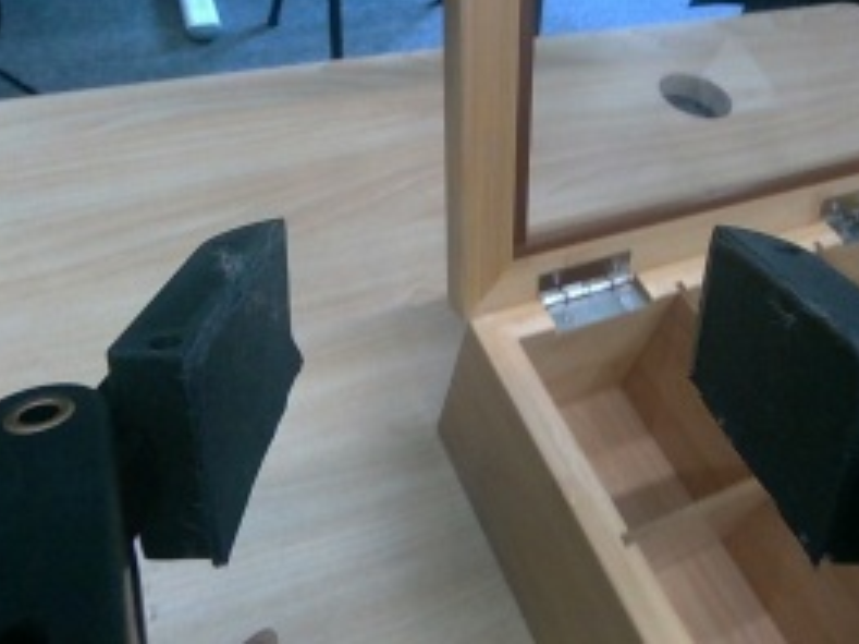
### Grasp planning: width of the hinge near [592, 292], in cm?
1.9cm.

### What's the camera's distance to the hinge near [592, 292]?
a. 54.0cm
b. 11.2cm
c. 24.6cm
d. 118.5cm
c

